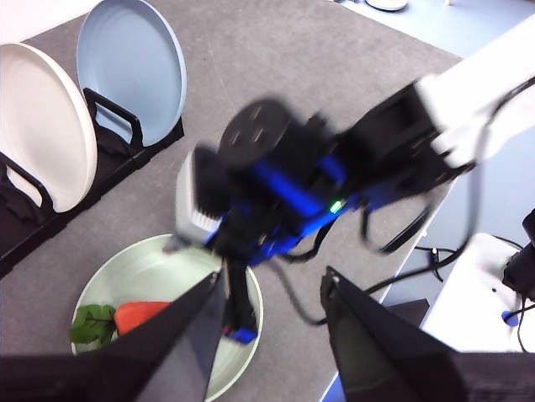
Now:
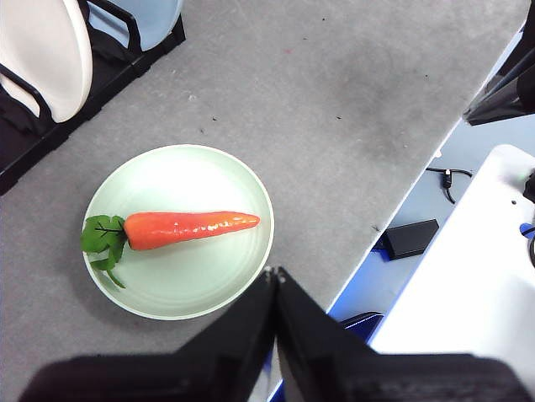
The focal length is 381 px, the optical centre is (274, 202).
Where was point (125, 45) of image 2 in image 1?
[128, 141]
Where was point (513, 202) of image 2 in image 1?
[493, 290]
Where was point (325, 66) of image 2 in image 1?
hidden
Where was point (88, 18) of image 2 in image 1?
[95, 116]
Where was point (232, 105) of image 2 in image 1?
hidden
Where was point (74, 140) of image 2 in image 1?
[72, 228]
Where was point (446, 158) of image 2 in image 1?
[431, 236]
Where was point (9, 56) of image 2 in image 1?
[18, 150]
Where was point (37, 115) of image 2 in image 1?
[39, 205]
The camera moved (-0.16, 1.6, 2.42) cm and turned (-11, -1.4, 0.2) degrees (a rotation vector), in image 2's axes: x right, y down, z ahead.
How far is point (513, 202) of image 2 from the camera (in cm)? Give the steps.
Match in image 1: (493, 290)
Lens distortion: small
Without the rotation = (493, 290) rotated by (11, 1.4, -0.2) degrees = (500, 215)
Shift in x = 500 - 513 = -13 px
Pixels from centre = 500 - 274 = 226 px
Depth = (focal length · move right - pixels from centre · move ahead) / shift = (381 · (-0.16) - 226 · 2.42) / (-13) = (-60.96 - 546.92) / (-13) = -607.88 / (-13) = 46.8 cm
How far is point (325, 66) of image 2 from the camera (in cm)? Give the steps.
Match in image 1: hidden, so can't triangulate
Depth ≈ 55.5 cm
